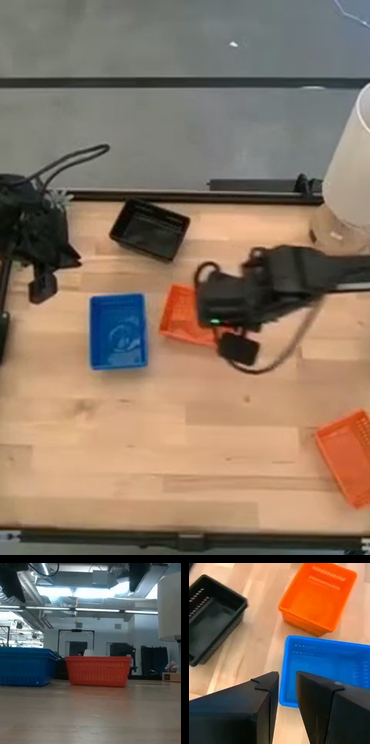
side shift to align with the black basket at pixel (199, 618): left by 167 mm
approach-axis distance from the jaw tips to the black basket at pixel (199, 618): 276 mm
